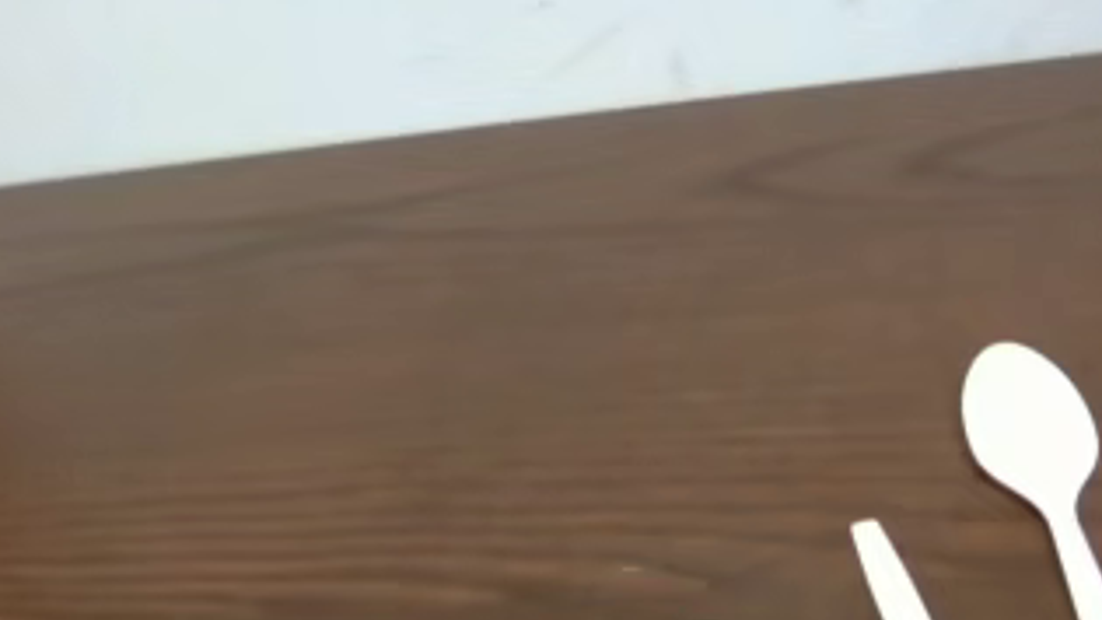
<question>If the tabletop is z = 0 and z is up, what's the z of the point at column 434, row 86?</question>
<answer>1.2 inches</answer>
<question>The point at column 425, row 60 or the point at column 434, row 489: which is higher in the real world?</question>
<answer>the point at column 425, row 60</answer>
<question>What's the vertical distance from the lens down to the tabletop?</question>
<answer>9.5 inches</answer>
